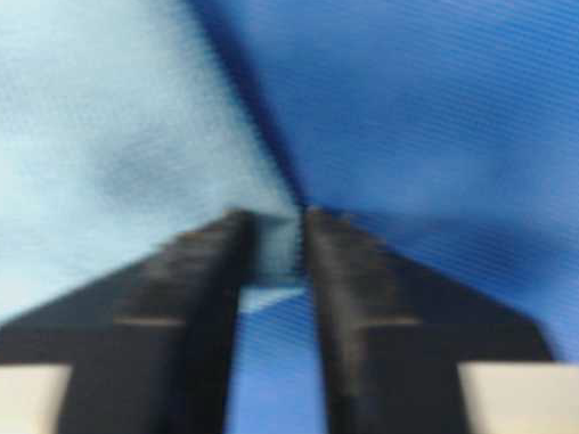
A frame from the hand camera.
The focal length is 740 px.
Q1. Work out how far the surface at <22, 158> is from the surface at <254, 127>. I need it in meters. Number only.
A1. 0.052

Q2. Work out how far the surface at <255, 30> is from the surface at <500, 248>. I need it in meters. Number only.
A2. 0.066

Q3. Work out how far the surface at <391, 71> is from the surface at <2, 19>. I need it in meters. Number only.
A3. 0.075

